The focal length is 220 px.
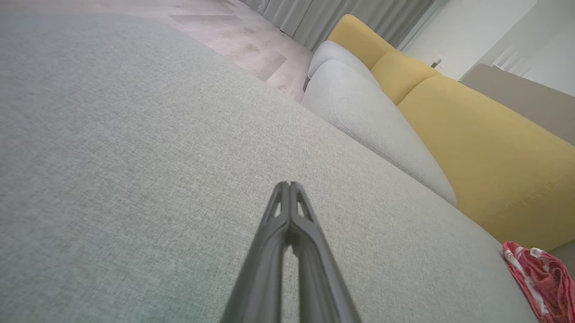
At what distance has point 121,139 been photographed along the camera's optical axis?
153 mm

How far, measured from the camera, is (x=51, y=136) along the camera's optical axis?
0.128m

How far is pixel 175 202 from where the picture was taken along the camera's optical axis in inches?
5.65

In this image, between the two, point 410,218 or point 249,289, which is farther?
point 410,218

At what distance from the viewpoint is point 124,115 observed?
0.168m

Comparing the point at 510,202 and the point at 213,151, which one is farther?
the point at 510,202

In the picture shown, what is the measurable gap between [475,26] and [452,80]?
1001mm

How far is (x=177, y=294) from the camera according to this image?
4.47 inches

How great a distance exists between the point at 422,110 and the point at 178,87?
4.568ft

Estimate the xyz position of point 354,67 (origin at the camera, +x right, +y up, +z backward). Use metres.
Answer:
(0.494, 0.774, -1.594)

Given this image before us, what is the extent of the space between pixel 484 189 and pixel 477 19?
6.332 ft

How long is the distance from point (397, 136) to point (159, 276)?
78.0 centimetres

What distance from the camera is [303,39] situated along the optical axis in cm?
317.7

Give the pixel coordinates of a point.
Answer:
(289,185)

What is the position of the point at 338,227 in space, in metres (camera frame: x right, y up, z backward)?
(0.049, -0.053, -0.210)

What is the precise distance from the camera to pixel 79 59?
0.182 m

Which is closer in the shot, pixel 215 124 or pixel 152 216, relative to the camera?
pixel 152 216

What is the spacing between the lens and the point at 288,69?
191.5 cm
